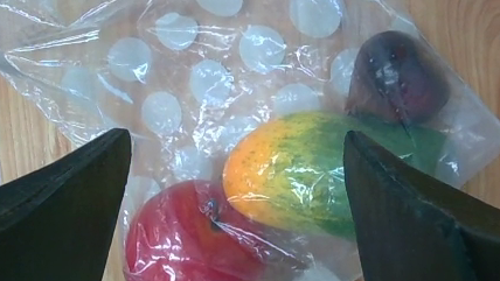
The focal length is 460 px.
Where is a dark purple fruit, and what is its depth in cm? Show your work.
Position in the image: (400, 86)
Opposite edges: (354, 69), (448, 87)
Apparent size = √((448 − 354)² + (87 − 69)²) = 96 px
Physical size ≈ 4.6 cm
Distance = focal length × physical size / apparent size = 460 × 4.6 / 96 = 22.0 cm
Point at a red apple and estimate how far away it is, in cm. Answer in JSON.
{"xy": [200, 258], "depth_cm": 22.7}
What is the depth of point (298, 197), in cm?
22.1
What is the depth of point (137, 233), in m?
0.238
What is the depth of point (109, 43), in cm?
31.6
